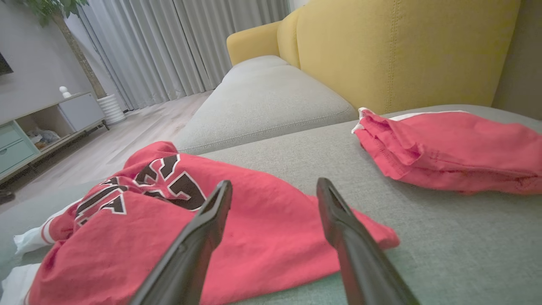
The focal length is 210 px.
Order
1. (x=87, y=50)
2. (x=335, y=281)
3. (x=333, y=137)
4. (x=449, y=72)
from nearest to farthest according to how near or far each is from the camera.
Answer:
1. (x=335, y=281)
2. (x=333, y=137)
3. (x=449, y=72)
4. (x=87, y=50)

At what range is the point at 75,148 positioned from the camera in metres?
2.23

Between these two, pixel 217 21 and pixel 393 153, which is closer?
pixel 393 153

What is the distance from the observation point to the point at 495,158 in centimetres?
16.6

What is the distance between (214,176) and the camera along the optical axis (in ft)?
0.70

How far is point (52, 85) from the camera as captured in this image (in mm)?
2231

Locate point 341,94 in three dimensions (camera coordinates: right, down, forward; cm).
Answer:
(24.2, -26.1, 72.0)

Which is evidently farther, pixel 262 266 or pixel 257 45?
pixel 257 45

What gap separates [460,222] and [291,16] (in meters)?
1.76

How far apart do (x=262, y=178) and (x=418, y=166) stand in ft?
0.45

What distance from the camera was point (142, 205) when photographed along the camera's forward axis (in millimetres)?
197

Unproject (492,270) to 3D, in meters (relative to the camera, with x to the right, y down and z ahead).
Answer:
(0.150, 0.068, 0.134)

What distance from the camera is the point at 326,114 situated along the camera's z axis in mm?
560

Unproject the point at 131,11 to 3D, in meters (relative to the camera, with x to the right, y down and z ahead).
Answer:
(-1.965, -2.230, 2.816)

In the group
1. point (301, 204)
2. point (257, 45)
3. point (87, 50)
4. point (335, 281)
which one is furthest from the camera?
point (87, 50)

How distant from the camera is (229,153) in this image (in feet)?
1.23

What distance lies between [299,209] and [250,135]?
1.330ft

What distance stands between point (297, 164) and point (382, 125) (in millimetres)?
112

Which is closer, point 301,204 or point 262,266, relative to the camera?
point 262,266

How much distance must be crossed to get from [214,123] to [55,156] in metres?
2.59

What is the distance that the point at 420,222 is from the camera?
175 mm

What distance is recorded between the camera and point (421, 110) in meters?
0.40

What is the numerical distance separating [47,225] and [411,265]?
0.37 m
